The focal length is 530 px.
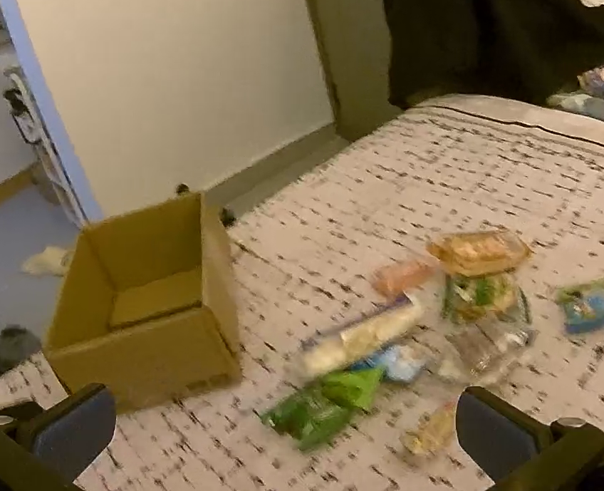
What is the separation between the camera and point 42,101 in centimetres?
139.5

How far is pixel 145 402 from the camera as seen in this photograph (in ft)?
1.509

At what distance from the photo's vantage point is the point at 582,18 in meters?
0.725

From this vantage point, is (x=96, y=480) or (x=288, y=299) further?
(x=288, y=299)

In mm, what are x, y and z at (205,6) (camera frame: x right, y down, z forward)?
(-292, -739, 1510)

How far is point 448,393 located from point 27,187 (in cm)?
250.1

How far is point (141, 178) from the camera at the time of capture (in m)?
1.567

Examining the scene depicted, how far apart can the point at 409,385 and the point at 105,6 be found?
1.363 meters

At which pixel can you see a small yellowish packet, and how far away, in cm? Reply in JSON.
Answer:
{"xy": [430, 427], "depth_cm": 35.1}

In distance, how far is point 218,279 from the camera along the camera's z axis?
0.485 meters

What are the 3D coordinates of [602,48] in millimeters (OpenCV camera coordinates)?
(511, -336, 757)

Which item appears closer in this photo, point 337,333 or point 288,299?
point 337,333

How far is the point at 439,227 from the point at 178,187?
1.224m

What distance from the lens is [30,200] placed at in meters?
2.228

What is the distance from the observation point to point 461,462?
12.99 inches

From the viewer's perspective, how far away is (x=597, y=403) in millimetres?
329

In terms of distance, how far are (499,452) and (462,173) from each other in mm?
586

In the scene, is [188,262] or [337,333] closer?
[337,333]
